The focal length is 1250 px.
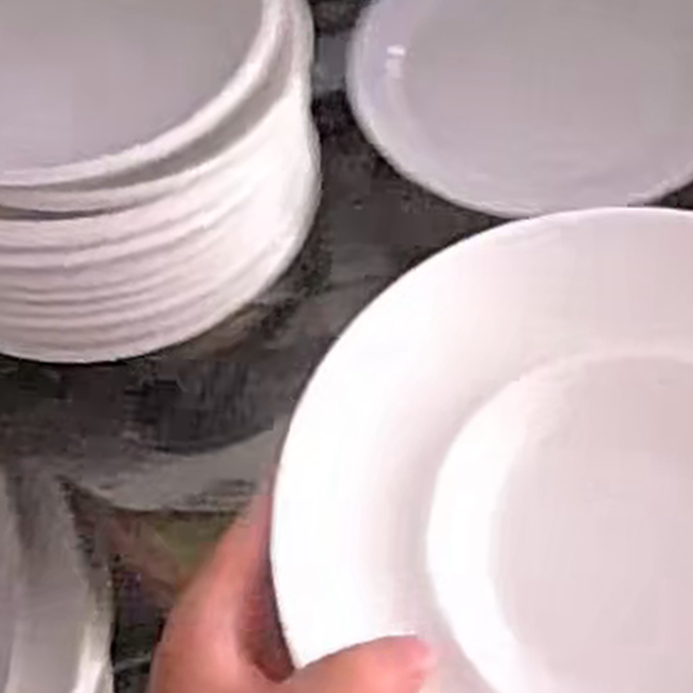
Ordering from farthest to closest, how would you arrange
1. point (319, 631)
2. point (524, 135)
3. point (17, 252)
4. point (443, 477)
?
point (524, 135)
point (17, 252)
point (443, 477)
point (319, 631)

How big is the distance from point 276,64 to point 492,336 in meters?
0.27

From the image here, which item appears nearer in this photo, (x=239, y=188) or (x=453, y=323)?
(x=453, y=323)

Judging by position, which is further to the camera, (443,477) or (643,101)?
(643,101)

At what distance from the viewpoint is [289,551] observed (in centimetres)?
40.2

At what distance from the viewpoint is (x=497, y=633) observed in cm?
41.0

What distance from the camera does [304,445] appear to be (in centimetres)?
42.2

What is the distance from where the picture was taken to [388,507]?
1.401 feet

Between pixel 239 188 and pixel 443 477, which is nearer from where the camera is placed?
pixel 443 477

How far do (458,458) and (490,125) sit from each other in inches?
14.60

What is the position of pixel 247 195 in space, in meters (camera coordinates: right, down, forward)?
(-0.054, -0.084, 0.701)

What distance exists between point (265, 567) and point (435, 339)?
107 millimetres

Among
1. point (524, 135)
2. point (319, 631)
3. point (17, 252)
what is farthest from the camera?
point (524, 135)

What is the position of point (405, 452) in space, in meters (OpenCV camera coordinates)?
(0.021, 0.037, 0.436)

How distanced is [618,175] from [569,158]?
0.03 m

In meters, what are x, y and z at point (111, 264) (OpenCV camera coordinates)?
(-0.127, -0.045, 0.691)

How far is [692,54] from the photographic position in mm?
783

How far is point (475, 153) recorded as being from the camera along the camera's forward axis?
29.56 inches

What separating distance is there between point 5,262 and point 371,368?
30.6 cm

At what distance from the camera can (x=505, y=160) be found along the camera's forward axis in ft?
2.46

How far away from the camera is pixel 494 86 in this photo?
2.570 feet

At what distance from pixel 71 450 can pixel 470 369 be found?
1.916 feet

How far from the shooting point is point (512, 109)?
0.77 metres
